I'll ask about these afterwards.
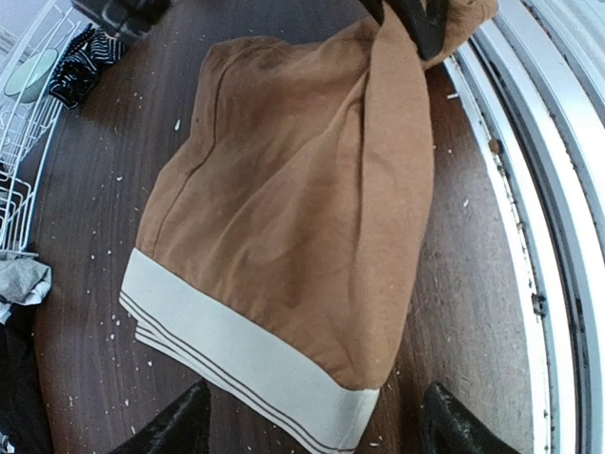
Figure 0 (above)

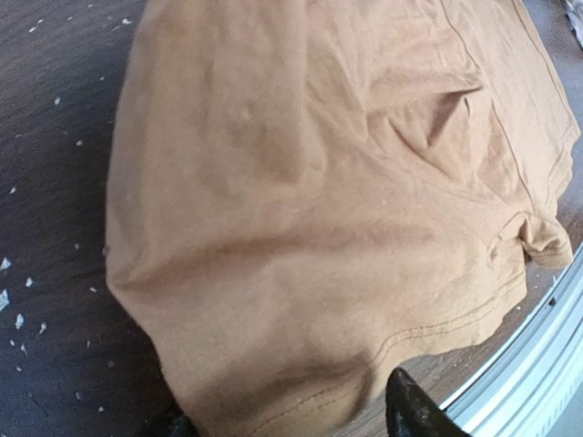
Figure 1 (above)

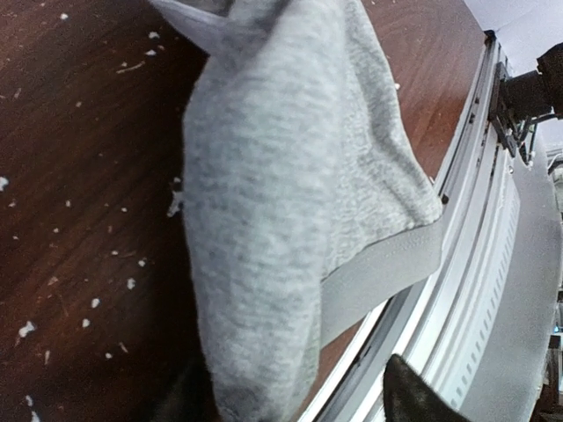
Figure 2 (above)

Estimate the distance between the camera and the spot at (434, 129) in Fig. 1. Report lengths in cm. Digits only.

12.1

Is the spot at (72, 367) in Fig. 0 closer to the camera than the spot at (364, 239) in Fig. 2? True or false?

false

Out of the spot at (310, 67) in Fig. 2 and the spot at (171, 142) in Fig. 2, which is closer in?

spot at (310, 67) in Fig. 2

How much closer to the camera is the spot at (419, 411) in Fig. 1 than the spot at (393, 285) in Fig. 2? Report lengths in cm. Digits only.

7.9

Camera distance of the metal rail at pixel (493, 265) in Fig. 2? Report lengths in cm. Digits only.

22.9

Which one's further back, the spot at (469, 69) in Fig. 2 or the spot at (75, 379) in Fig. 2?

spot at (469, 69) in Fig. 2

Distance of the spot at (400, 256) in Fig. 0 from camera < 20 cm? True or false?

true

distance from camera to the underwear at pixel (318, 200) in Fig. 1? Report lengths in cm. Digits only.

10.2

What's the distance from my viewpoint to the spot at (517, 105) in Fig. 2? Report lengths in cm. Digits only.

29.3

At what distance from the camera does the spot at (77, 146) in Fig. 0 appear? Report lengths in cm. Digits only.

29.5

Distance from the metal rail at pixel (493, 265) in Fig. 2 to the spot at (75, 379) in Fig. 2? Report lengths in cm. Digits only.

30.6

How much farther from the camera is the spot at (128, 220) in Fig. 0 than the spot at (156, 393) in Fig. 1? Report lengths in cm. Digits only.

12.4

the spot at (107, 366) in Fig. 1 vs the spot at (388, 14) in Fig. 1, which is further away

spot at (388, 14) in Fig. 1

